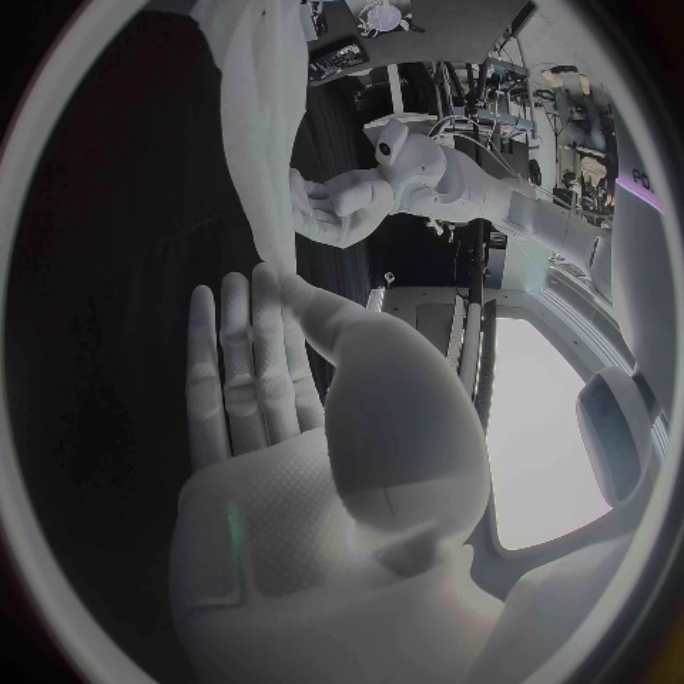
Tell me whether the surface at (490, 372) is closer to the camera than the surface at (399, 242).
Yes

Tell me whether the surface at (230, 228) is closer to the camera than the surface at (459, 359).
No

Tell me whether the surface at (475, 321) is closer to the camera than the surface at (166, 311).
No

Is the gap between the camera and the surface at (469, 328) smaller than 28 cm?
No

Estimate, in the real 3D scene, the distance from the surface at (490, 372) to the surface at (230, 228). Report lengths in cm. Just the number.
86.8

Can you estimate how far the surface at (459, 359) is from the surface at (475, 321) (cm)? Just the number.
11.9

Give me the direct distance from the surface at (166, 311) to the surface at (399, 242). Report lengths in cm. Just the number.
303.1

